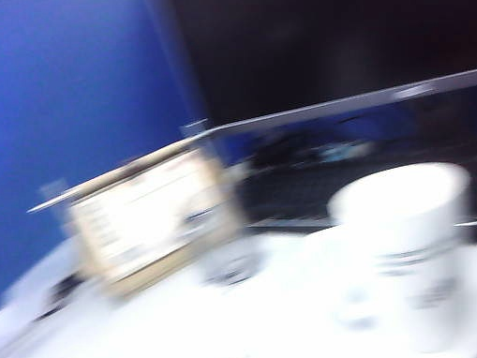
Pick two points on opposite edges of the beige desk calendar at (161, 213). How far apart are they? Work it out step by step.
Real size ≈ 19.4 cm
Edges: (80, 250), (215, 190)
Size in pixels = √((215 − 80)² + (250 − 190)²) = 148 px
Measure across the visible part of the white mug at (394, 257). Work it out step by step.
Real size ≈ 12.7 cm
Edges: (390, 332), (400, 167)
Size in pixels = √((400 − 390)² + (332 − 167)²) = 165 px
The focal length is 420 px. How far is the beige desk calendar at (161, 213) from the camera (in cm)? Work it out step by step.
Distance from the camera = focal length × real size / size in pixels = 420 × 19.4 / 148 = 55.1 cm
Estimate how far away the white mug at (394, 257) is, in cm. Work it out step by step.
Distance from the camera = focal length × real size / size in pixels = 420 × 12.7 / 165 = 32.3 cm
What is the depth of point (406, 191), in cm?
32.8
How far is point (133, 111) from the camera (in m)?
0.83
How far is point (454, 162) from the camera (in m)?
0.49
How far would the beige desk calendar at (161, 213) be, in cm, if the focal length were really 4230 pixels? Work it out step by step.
Distance from the camera = focal length × real size / size in pixels = 4230 × 19.4 / 148 = 554.5 cm
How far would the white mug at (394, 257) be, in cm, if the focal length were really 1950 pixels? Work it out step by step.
Distance from the camera = focal length × real size / size in pixels = 1950 × 12.7 / 165 = 150.1 cm
